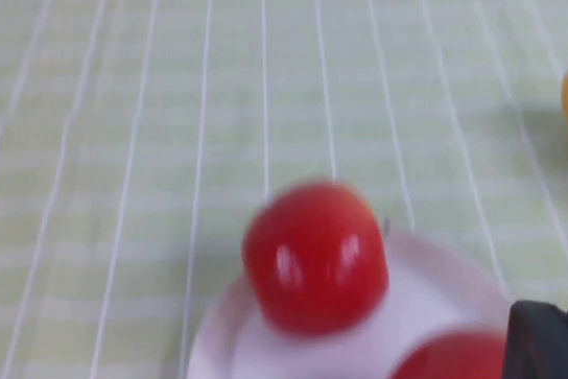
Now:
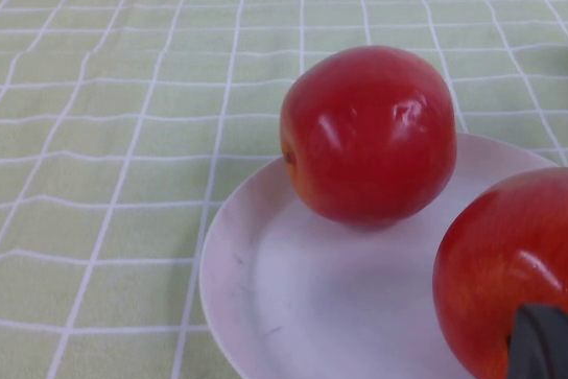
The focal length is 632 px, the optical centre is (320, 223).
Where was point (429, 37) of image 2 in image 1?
[382, 92]
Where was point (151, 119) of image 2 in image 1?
[132, 202]
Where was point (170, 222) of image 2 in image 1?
[157, 322]
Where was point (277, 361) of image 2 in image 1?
out of view
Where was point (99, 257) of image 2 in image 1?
[101, 361]
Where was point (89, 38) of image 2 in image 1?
[64, 96]
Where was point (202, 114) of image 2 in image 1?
[177, 194]
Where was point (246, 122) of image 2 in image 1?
[217, 204]
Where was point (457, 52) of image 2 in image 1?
[406, 113]
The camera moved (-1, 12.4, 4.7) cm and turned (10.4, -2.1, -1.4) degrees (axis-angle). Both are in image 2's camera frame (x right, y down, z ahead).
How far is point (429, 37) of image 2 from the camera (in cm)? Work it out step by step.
Same point in image 1: (382, 92)
Lens distortion: small
Without the rotation = (382, 92) rotated by (-10.4, 2.1, 1.4) degrees = (406, 210)
Parallax in y = 210 - 37 = 173 px
Pixels from centre = 210 - 223 = -13 px
Depth = (focal length * move down - pixels from centre * move ahead) / parallax = (632 * 12.4 - (-13) * 4.7) / 173 = (7836.8 - (-61.1)) / 173 = 7897.9 / 173 = 45.7 cm
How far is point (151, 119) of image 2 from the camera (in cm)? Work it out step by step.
Same point in image 1: (132, 202)
Lens distortion: small
Without the rotation = (132, 202) rotated by (-10.4, 2.1, 1.4) degrees = (154, 313)
Parallax in y = 313 - 119 = 194 px
Pixels from centre = 313 - 223 = 90 px
Depth = (focal length * move down - pixels from centre * move ahead) / parallax = (632 * 12.4 - 90 * 4.7) / 194 = (7836.8 - 423) / 194 = 7413.8 / 194 = 38.2 cm
